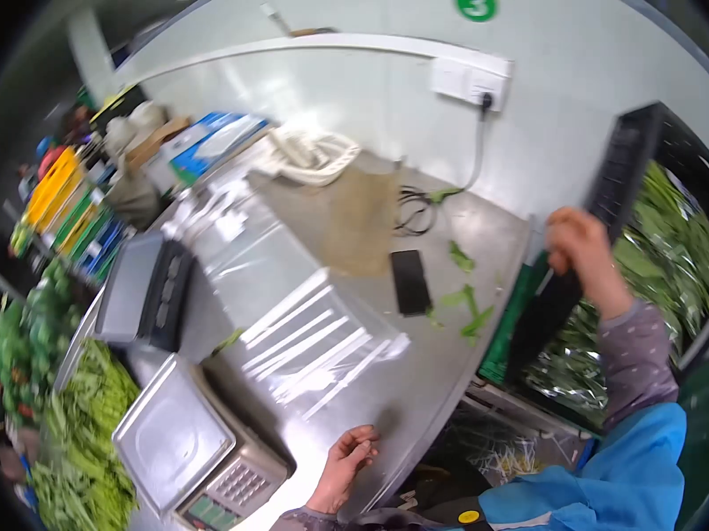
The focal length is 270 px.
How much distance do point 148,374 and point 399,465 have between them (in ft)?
2.217

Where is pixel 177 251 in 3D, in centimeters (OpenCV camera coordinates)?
(-51.9, -4.4, 67.2)

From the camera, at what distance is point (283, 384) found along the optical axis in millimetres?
533

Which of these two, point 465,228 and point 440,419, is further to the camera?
point 465,228

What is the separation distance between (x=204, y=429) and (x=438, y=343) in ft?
1.670

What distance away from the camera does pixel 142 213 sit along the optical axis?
5.792 ft

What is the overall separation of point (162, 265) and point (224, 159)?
535 millimetres

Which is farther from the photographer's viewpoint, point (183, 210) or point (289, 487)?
point (183, 210)

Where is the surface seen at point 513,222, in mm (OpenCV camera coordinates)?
(447, -126, 670)

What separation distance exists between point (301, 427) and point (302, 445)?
0.137 ft

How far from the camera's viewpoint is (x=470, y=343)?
0.538 m

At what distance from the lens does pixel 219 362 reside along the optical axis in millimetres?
562

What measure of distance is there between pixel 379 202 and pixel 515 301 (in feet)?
1.683

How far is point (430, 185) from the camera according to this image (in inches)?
32.31

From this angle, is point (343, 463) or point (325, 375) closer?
point (343, 463)

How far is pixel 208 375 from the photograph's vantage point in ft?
1.749

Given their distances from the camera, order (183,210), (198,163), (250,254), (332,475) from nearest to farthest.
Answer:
(332,475) < (250,254) < (183,210) < (198,163)

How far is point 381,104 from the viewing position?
0.727m

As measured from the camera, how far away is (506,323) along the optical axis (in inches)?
28.68

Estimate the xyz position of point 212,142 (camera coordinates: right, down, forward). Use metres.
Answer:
(-0.663, -0.573, 1.049)

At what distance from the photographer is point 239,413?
485 millimetres

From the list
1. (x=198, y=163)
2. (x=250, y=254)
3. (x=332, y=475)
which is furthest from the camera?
(x=198, y=163)

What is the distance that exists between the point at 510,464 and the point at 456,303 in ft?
3.509
